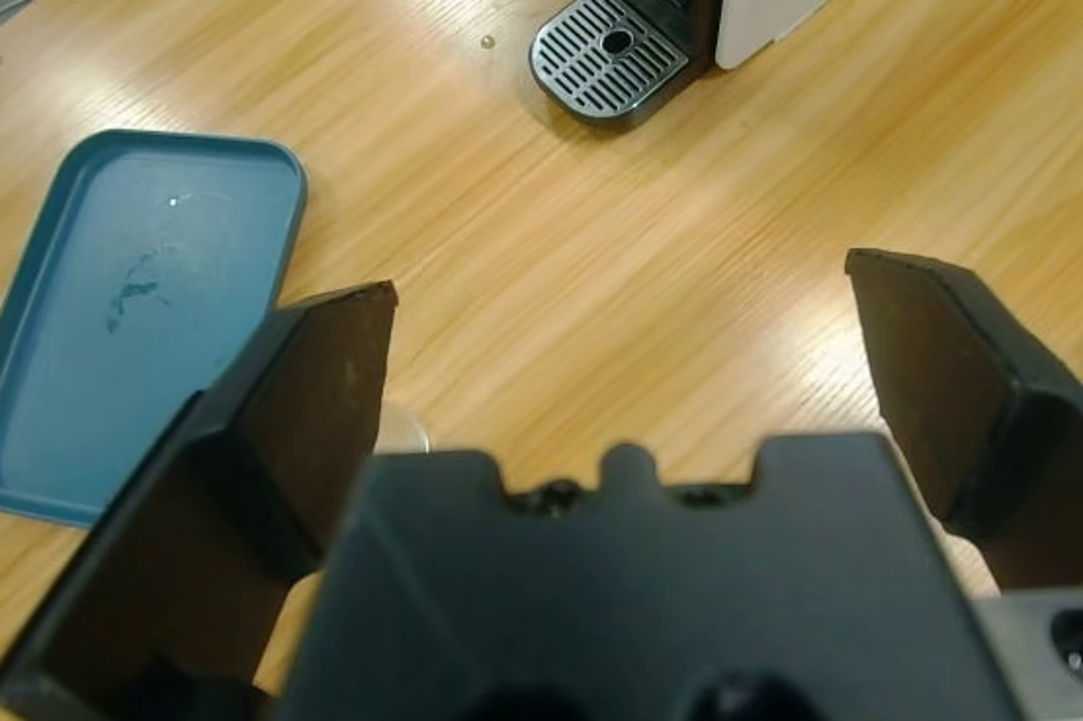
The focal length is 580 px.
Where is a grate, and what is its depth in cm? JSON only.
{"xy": [599, 57], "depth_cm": 35.3}
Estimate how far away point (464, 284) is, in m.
0.345
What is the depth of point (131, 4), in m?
0.410
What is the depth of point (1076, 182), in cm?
34.3
